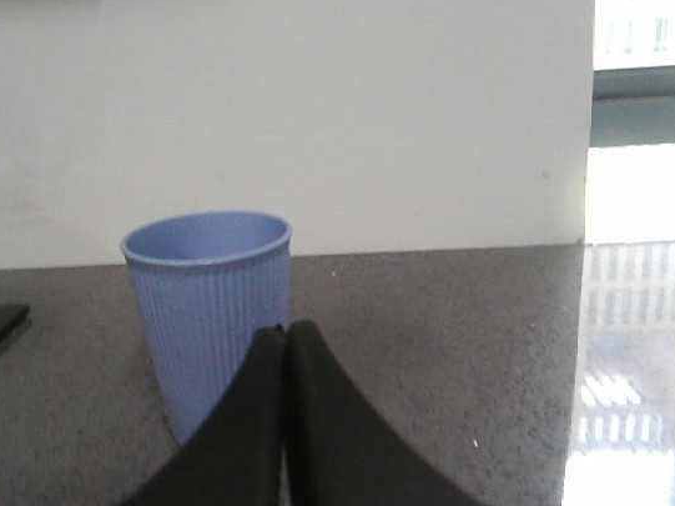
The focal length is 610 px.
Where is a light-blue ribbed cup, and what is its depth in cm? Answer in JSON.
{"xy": [207, 271], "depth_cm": 25.7}
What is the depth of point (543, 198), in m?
0.55
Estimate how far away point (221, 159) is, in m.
0.55
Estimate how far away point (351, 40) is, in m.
0.52
